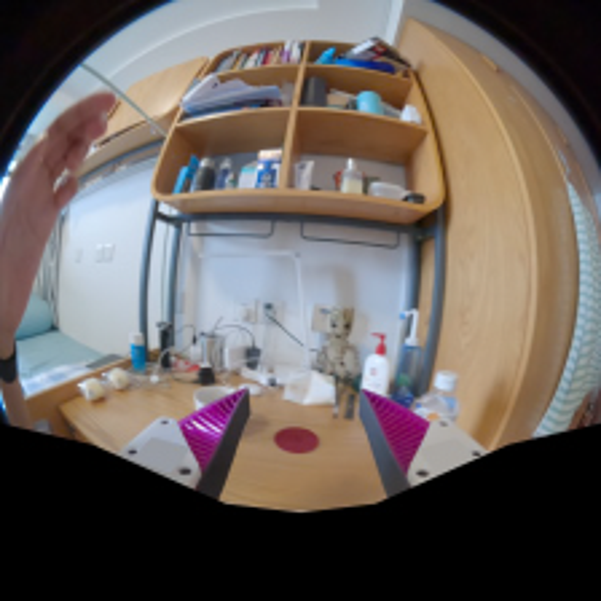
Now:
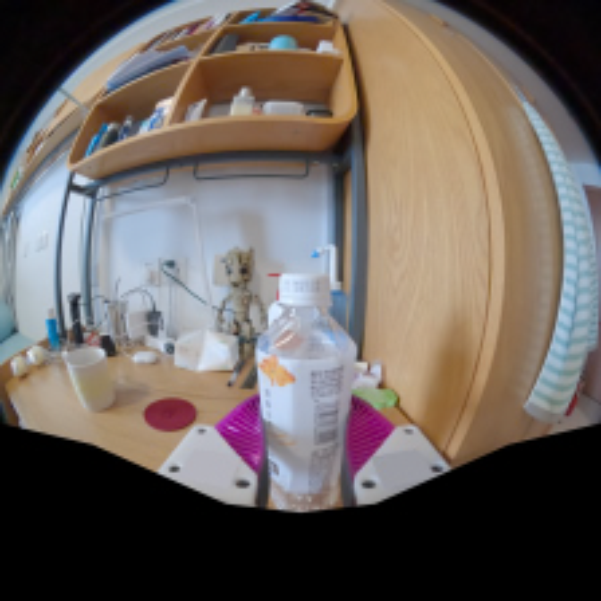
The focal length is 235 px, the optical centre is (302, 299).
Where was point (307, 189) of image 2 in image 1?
[391, 251]
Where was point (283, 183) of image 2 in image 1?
[371, 245]
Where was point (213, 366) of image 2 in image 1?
[318, 401]
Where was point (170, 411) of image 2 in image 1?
[297, 438]
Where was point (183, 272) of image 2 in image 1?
[280, 314]
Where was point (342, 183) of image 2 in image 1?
[419, 249]
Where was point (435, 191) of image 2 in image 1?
[499, 294]
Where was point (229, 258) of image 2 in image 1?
[334, 315]
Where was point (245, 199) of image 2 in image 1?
[339, 257]
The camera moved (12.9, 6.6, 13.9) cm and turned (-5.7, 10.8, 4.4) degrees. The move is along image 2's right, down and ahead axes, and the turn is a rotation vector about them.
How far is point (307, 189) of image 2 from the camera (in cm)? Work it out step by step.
Same point in image 1: (391, 251)
Lens distortion: too large to triangulate
Depth by eye ~ 63.1 cm
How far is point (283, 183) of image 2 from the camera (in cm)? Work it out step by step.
Same point in image 1: (371, 245)
Lens distortion: too large to triangulate
Depth by eye ~ 62.0 cm
